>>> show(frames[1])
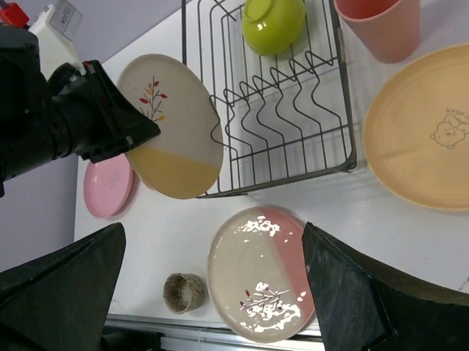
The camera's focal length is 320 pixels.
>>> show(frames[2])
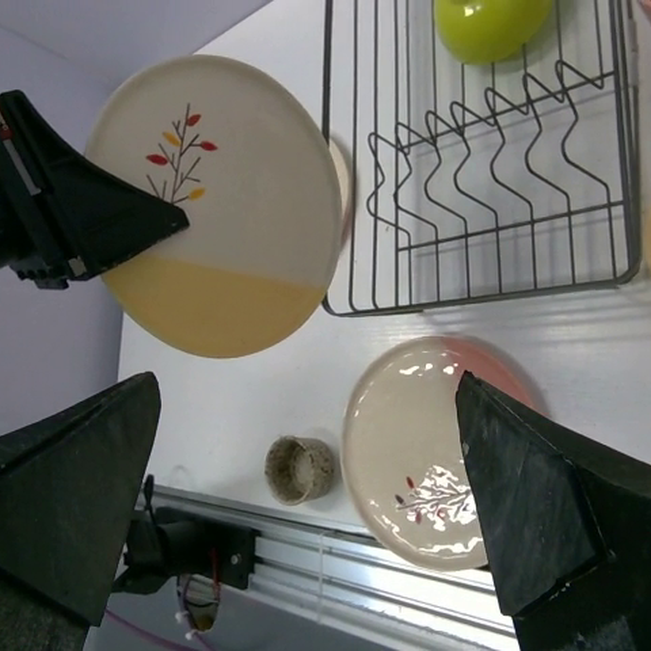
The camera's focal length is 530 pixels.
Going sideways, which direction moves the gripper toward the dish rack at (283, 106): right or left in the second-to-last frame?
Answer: Right.
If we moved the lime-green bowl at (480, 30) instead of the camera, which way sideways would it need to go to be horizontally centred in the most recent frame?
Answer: Left.
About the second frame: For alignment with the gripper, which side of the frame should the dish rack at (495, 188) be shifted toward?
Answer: Left.
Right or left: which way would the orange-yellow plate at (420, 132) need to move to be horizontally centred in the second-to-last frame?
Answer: Left.
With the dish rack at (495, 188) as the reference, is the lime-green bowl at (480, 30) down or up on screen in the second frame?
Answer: Up.
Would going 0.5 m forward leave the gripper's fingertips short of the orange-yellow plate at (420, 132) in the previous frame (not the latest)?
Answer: No.
